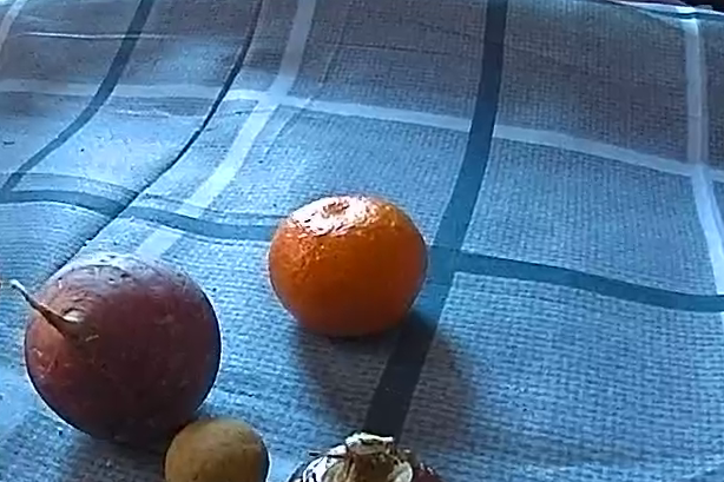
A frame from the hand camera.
Given the purple passion fruit near (123, 350), is the blue checked cloth near (614, 480) down or up from it in the picture?
=> down
From the camera's view, to reach the purple passion fruit near (123, 350), which way must the blue checked cloth near (614, 480) travel horizontally?
=> left
Is the mandarin too wide for gripper fingers that max out at 5 inches? (Y/N)
=> N
If the mandarin were picked up and set down at the blue checked cloth near (614, 480), which way would it have moved across the image: left or right?
=> right
